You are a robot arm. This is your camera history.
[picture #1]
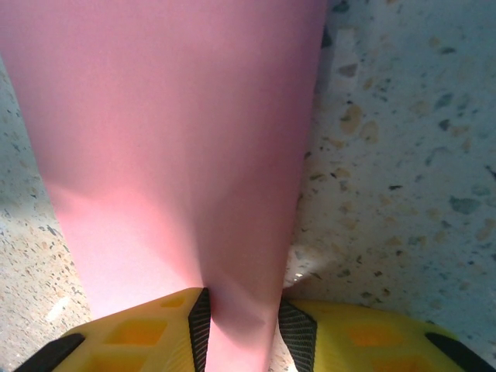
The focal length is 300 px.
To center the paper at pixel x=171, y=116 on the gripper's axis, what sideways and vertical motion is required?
Slide 0.8 in left and 2.2 in up.
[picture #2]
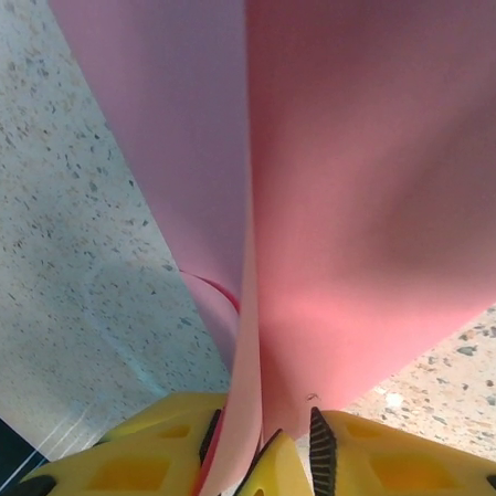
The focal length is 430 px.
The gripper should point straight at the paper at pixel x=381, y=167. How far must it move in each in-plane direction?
Slide 0.8 in right and 2.1 in up.
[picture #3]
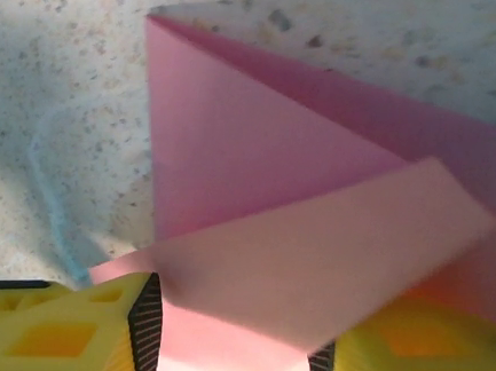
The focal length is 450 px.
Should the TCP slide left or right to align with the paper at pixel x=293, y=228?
The paper at pixel x=293, y=228? right.
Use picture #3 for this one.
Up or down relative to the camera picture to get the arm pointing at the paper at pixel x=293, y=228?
Shift up, then it points at the paper at pixel x=293, y=228.
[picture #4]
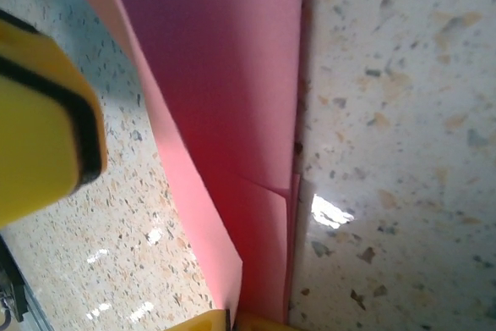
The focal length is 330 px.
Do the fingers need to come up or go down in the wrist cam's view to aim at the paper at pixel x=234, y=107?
Go up to aim at the paper at pixel x=234, y=107.
